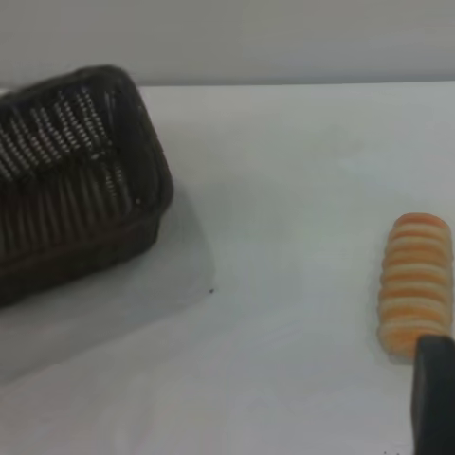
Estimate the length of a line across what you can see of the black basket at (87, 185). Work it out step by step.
Actual size ≈ 19.9 cm
Edges: (33, 85), (95, 270)
Size in the image = √((95 − 33)² + (270 − 85)²) = 195 px
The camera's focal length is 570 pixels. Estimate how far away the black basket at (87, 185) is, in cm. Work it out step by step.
Depth = focal length × actual size / size in the image = 570 × 19.9 / 195 = 58.2 cm
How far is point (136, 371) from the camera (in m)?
0.522
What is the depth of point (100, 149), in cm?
62.9
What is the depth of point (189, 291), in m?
0.569
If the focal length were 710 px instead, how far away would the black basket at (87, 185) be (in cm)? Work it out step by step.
Depth = focal length × actual size / size in the image = 710 × 19.9 / 195 = 72.5 cm
